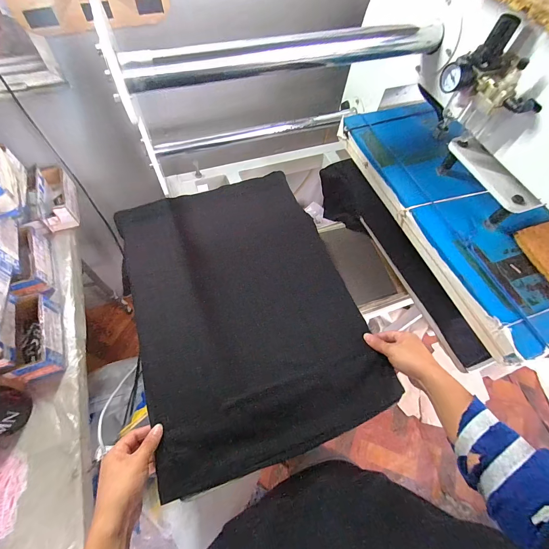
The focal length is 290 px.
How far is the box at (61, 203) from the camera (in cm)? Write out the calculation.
Edge pixels: (56, 166), (61, 231)
True size ≈ 18.0 cm
Size in the image = √((61 - 56)² + (231 - 166)²) = 65 px
Distance = focal length · true size / size in the image = 290 · 18.0 / 65 = 80.3 cm
